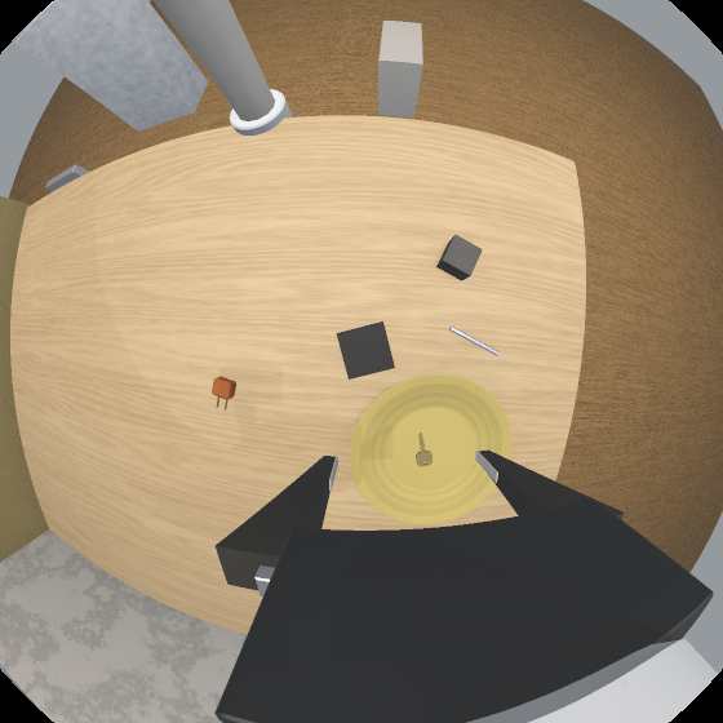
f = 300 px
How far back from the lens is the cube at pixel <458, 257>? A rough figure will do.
30 cm
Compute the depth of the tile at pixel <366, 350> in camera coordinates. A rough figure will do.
35 cm
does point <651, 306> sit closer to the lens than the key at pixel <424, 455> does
No
